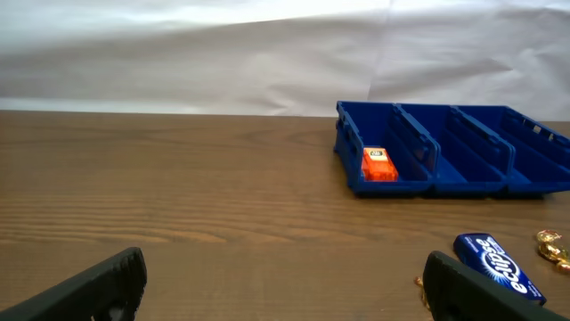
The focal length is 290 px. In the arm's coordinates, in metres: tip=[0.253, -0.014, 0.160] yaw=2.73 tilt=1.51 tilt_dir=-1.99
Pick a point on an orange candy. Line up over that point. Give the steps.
Orange candy: at (378, 164)
Spot straight below the gripper: below the image
Gap right in the image ≈ 0.128 m
Gap up in the image ≈ 0.287 m
Image right, in the arm's axes = (cos(yaw), sin(yaw)) = (cos(2.73), sin(2.73)) = (-0.916, 0.400)
Image up, in the arm's axes = (-sin(yaw), cos(yaw)) = (-0.400, -0.916)
Move = gap right · image right + gap up · image up = 0.128 · (-0.916, 0.400) + 0.287 · (-0.400, -0.916) = (-0.232, -0.212) m
Target = tip + move = (0.253, -0.014) + (-0.232, -0.212) = (0.021, -0.226) m
Length of the move = √((-0.232)² + (-0.212)²) = 0.314 m
Lined up already (within 0.02 m)? 0.314 ≥ 0.02, so no
